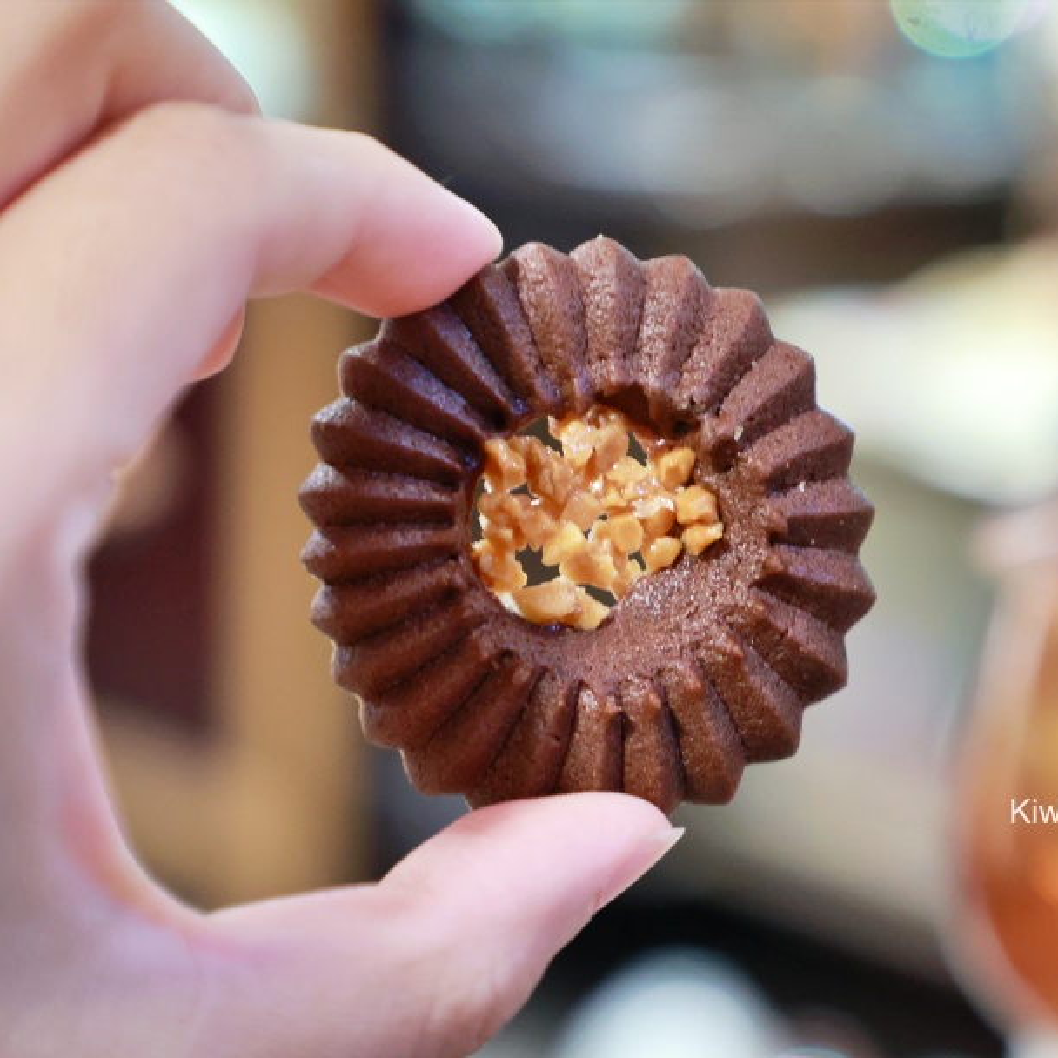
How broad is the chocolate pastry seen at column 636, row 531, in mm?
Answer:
46mm
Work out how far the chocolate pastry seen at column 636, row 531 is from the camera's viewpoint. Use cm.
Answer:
19.6cm
